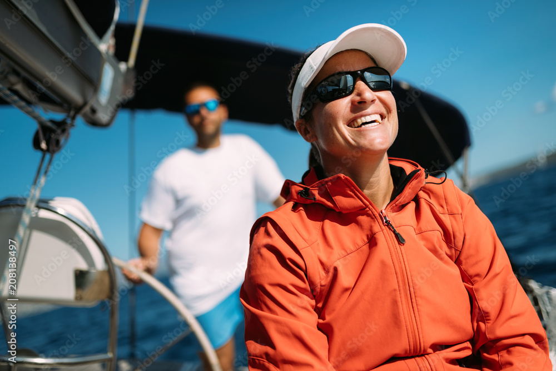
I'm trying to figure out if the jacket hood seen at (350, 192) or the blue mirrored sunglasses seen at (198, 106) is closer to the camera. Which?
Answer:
The jacket hood
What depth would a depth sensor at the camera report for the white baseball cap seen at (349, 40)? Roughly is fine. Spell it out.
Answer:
Seventy-six centimetres
